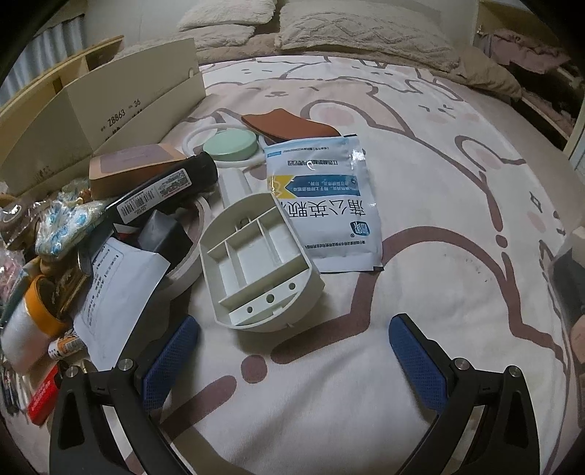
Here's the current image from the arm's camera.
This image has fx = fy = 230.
Operator: From the camera's point of view, which is nearer: the spot at pixel (356, 312) or the spot at pixel (327, 120)?
Robot: the spot at pixel (356, 312)
Operator: Which one is more in the foreground, the spot at pixel (359, 276) or the spot at pixel (185, 417)?
Robot: the spot at pixel (185, 417)
Operator: Find the depth of the spot at pixel (465, 353). Report lengths in cm.
Robot: 8.4 centimetres
Operator: Find the distance between the spot at pixel (214, 248) and the camera. Report lengths in cm.
Robot: 10.7 centimetres
